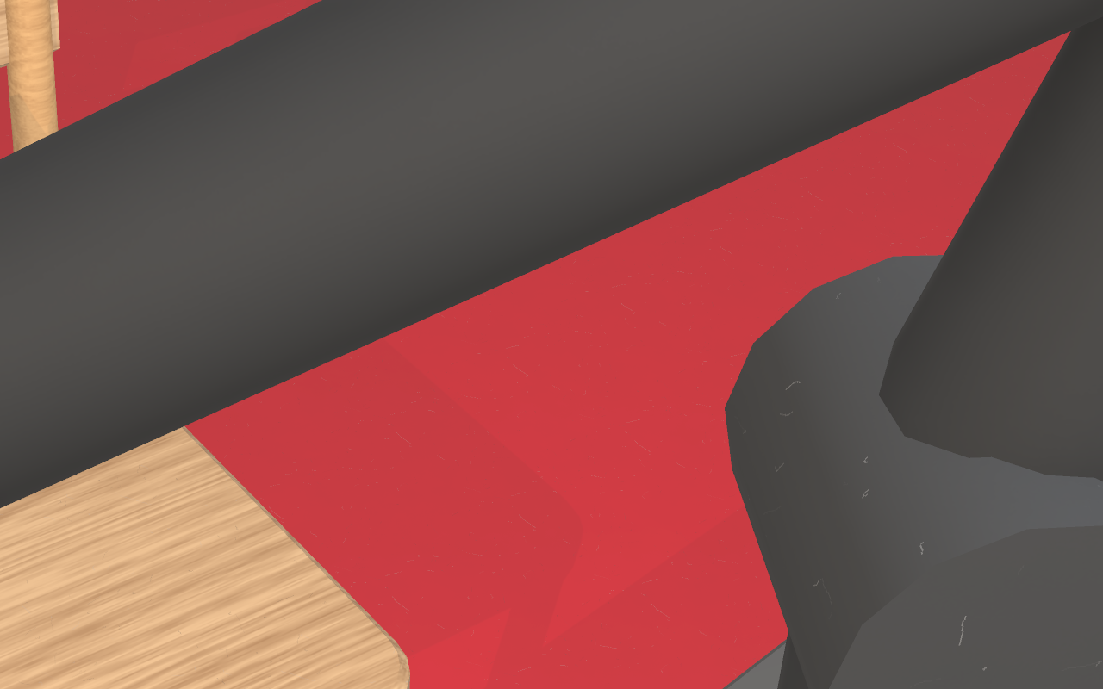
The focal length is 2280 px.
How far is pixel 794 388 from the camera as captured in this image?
421 millimetres

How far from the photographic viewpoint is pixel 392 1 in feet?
1.167

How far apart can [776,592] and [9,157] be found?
160 millimetres

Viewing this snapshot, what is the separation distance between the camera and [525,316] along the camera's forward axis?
2.355 metres

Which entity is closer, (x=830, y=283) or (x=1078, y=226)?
(x=1078, y=226)

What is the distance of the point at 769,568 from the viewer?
0.430 m

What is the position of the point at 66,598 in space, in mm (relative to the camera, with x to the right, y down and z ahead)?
(-279, 146, 1314)

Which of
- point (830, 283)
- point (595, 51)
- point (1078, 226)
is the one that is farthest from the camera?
point (830, 283)

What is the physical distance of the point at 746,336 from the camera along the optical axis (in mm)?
2356

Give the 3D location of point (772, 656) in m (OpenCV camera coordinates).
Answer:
(0.060, 0.085, 0.620)

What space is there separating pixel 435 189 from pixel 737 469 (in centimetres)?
12.0

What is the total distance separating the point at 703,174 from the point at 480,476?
5.891 ft

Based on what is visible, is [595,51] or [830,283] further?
[830,283]

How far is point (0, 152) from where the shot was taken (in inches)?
99.60

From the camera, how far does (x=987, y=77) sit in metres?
2.834

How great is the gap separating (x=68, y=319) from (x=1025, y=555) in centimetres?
16.0

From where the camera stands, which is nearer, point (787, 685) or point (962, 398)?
point (962, 398)

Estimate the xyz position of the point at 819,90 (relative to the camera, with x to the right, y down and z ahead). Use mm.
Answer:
(40, -38, 344)

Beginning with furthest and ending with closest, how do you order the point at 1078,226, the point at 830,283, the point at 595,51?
1. the point at 830,283
2. the point at 1078,226
3. the point at 595,51

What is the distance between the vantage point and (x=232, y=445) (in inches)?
84.77

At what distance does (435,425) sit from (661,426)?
22.0 cm

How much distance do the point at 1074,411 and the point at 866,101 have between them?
0.218 feet

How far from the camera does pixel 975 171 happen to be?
2650 millimetres
